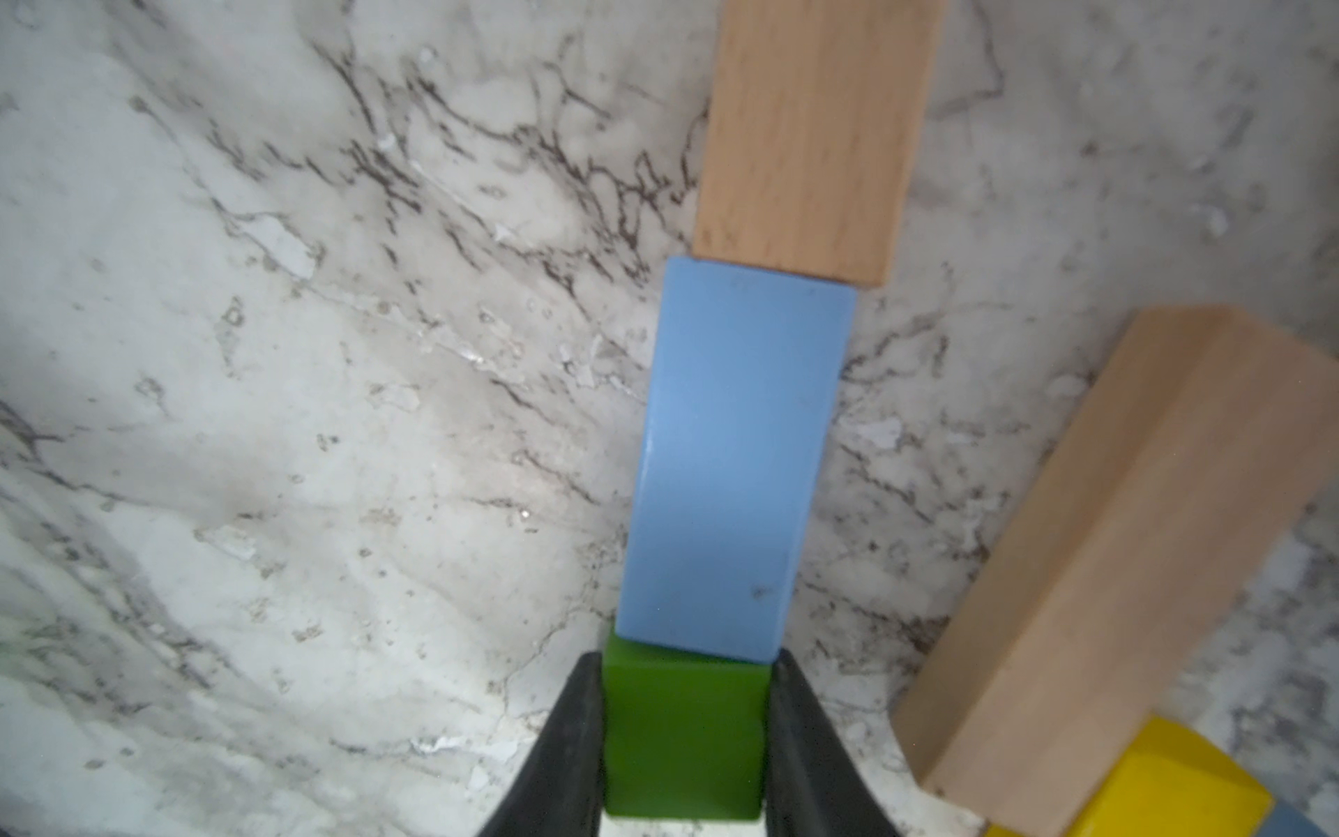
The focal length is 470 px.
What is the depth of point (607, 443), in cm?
9.0
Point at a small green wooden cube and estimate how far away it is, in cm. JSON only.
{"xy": [684, 740], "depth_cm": 8.3}
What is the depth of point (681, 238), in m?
0.08
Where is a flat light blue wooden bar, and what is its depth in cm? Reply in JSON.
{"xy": [731, 464], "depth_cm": 7.5}
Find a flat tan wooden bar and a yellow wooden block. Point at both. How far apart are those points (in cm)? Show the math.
Flat tan wooden bar: pixel (804, 138), depth ≈ 6.5 cm
Yellow wooden block: pixel (1174, 790), depth ≈ 8.5 cm
Gap across the image ≈ 12.3 cm
Depth gap = 8.5 - 6.5 = 2.0 cm
Total distance = sqrt(gap across the image^2 + depth gap^2) = sqrt(12.3^2 + 2.0^2) = 12.5 cm
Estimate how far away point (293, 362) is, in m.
0.09
